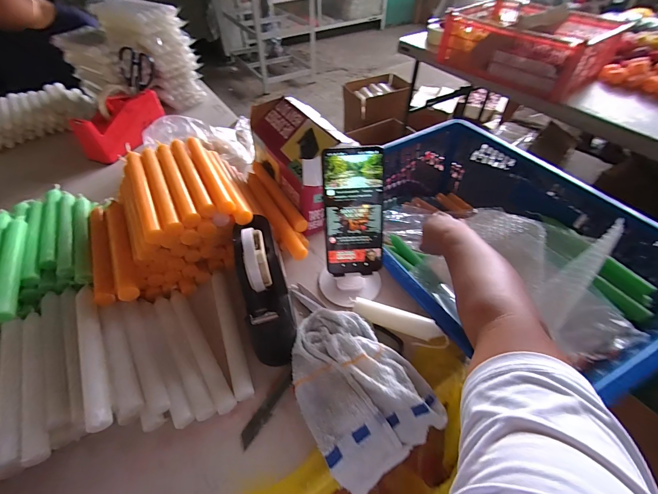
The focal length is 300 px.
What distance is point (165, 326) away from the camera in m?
0.420

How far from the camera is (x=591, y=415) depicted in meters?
0.208

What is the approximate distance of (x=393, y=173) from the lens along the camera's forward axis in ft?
2.497

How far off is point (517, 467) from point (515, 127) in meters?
1.648

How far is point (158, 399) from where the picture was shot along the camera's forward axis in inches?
13.89

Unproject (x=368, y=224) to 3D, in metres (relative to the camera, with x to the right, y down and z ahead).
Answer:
(0.050, -0.029, 0.387)

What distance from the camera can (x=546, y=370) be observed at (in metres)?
0.237

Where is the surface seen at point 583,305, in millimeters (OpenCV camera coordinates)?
(392, 91, 468)

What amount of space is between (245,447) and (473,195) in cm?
75.4

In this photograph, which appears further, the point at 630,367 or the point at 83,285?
the point at 83,285

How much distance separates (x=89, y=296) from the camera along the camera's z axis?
41.4 cm

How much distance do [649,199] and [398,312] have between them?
1.127 m

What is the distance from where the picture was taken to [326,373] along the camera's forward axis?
0.373 m

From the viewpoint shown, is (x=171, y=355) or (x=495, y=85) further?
(x=495, y=85)

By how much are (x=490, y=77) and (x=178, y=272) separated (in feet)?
3.802

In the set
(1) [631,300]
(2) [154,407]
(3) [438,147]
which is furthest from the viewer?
(3) [438,147]

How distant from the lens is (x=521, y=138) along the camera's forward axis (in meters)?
1.382

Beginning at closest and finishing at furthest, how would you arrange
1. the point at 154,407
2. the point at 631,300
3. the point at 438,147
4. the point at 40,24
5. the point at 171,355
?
the point at 154,407
the point at 171,355
the point at 631,300
the point at 438,147
the point at 40,24

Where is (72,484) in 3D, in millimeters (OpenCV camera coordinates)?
(-268, 248, 318)

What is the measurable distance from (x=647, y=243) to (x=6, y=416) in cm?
91.5

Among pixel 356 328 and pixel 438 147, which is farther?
pixel 438 147

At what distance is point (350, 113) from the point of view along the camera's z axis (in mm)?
2005

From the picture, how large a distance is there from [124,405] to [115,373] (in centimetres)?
3.8
